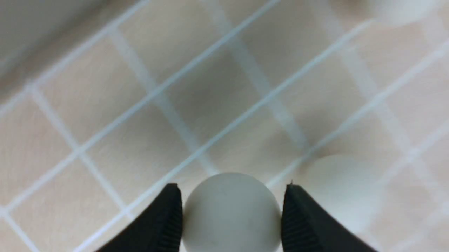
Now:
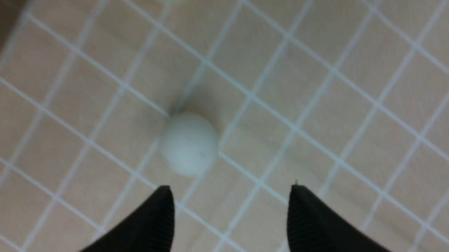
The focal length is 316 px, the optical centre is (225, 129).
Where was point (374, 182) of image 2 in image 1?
out of view
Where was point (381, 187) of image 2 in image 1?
out of view
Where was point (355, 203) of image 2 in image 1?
out of view
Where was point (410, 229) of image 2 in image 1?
out of view
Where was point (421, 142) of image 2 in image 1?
out of view
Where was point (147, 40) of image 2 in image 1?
[295, 76]
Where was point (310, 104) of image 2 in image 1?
out of view
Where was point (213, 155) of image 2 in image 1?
hidden
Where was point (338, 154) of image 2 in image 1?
out of view
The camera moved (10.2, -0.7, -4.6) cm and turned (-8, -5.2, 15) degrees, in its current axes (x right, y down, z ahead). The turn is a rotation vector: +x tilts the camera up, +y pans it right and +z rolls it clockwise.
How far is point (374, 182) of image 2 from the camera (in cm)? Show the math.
Same point in image 1: out of view, so can't triangulate
Estimated depth ~ 24.2 cm
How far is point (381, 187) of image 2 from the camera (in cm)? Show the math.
Same point in image 1: out of view, so can't triangulate
Estimated depth ~ 24.2 cm
